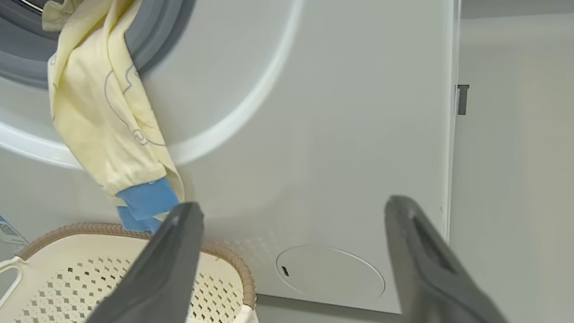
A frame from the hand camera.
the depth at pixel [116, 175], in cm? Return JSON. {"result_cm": 38.2}
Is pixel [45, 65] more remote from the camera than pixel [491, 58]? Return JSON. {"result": false}
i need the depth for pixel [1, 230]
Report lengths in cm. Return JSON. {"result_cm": 59.9}
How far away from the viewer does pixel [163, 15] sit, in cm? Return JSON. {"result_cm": 30.7}
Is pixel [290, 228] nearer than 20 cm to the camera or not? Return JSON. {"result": false}
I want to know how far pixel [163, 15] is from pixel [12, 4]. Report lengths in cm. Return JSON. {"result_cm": 22.8}
